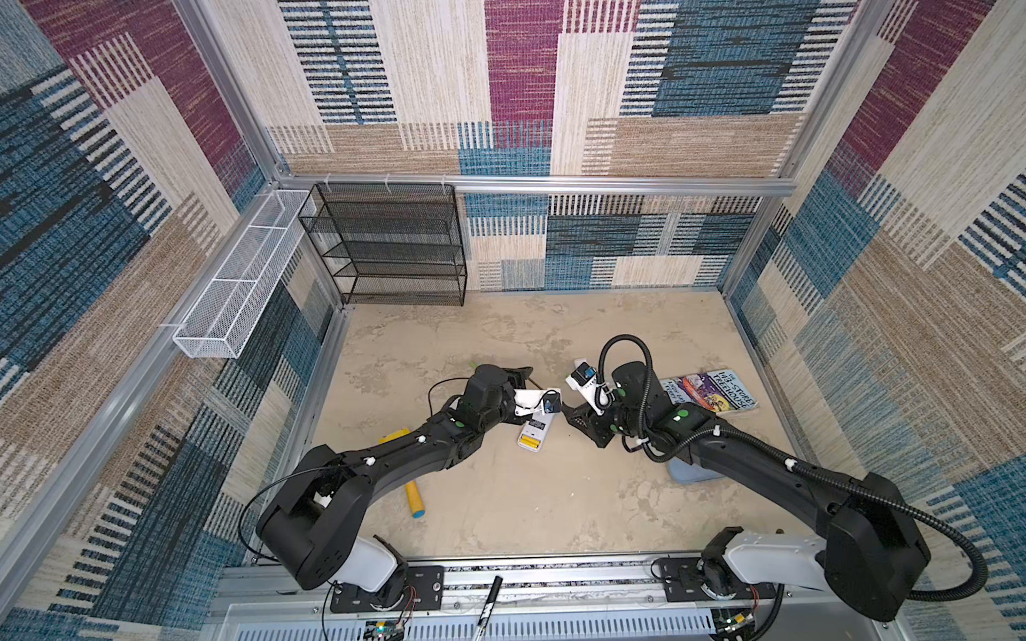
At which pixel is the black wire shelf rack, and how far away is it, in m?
(380, 244), 1.130 m
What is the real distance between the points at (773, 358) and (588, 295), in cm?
52.8
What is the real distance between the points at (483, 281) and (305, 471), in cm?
87.0
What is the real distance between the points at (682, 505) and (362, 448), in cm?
66.8
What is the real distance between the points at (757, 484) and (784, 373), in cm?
63.9
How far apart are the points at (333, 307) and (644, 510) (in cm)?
103.7
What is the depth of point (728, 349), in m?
1.125
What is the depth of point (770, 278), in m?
1.068
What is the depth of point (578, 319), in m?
1.174
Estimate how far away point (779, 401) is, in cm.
104.2
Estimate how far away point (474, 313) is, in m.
1.191
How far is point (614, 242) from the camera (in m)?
1.150
